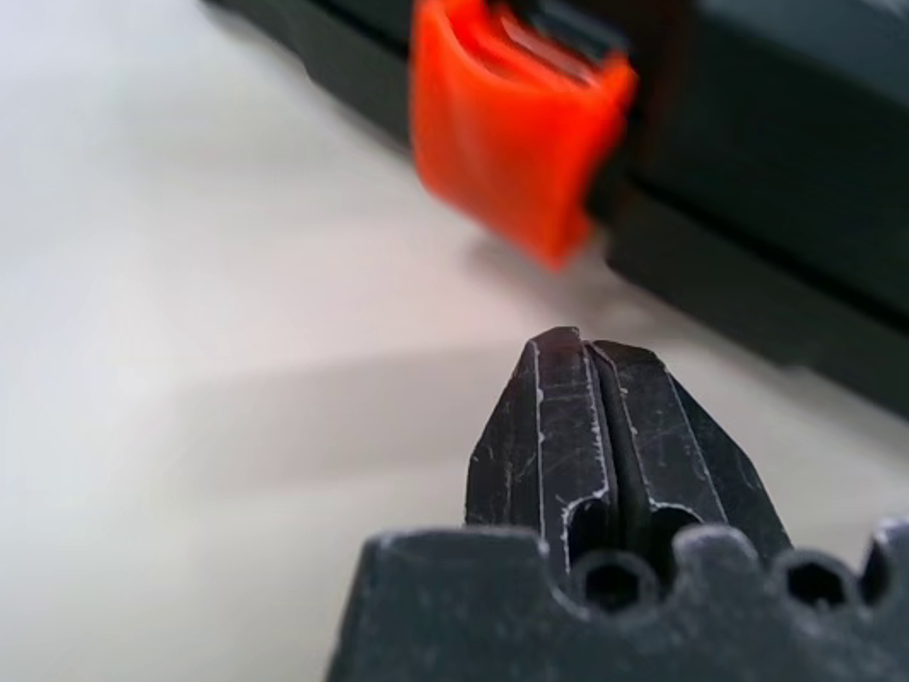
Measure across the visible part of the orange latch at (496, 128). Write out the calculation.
Physical span ≈ 2.8 cm
Edge pixels: (454, 207), (544, 40)
Span in pixels = sqrt((544 - 454)^2 + (207 - 40)^2) = 190 px
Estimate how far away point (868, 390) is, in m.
0.11
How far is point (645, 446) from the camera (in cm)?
6.7
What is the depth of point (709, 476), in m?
0.06
